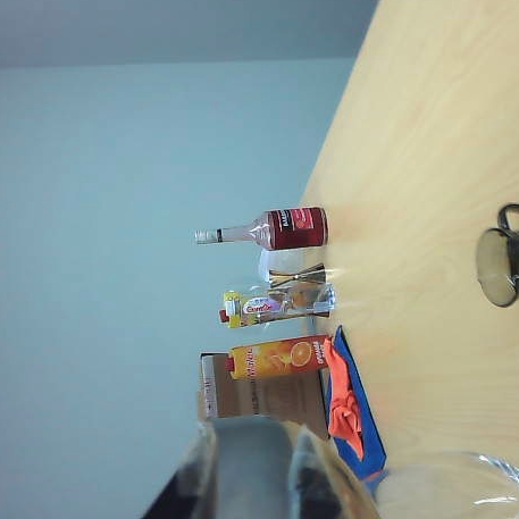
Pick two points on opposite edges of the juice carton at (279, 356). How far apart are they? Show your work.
True size ≈ 8.1 cm
Edge pixels: (277, 340), (282, 375)
Size in the image = √((282 − 277)² + (375 − 340)²) = 35 px
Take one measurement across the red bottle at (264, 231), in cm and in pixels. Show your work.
True size ≈ 28.9 cm
Edge pixels: (195, 238), (326, 225)
Size in the image = √((326 − 195)² + (238 − 225)²) = 132 px
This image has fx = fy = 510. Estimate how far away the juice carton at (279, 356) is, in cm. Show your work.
Distance = focal length × true size ÷ size in the image = 510 × 8.1 ÷ 35 = 118.0 cm
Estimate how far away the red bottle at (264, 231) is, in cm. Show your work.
Distance = focal length × true size ÷ size in the image = 510 × 28.9 ÷ 132 = 111.7 cm
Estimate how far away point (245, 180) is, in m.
2.52
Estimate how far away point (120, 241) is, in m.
2.33
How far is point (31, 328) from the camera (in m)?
2.15
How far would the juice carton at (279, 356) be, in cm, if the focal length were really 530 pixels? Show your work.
Distance = focal length × true size ÷ size in the image = 530 × 8.1 ÷ 35 = 122.7 cm
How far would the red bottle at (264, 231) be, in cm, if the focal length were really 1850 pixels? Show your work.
Distance = focal length × true size ÷ size in the image = 1850 × 28.9 ÷ 132 = 405.0 cm
